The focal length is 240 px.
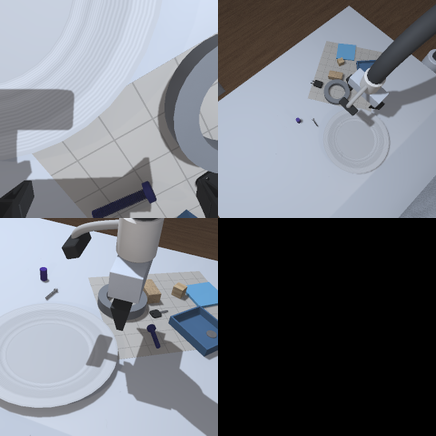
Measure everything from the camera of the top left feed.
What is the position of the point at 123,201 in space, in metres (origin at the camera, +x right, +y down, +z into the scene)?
(0.013, 0.084, 0.217)

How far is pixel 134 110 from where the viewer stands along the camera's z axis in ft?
0.65

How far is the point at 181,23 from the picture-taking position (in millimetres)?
177

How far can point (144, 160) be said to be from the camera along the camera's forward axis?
21.6 cm

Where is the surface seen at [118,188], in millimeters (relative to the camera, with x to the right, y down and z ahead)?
(9, 75, 225)

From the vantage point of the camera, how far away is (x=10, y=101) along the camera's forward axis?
0.18 m

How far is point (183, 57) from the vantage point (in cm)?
18.5

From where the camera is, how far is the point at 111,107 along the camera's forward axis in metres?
0.20

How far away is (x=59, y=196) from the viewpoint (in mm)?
223

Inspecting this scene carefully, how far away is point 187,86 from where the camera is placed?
0.17 metres

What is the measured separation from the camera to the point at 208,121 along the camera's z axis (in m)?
0.21
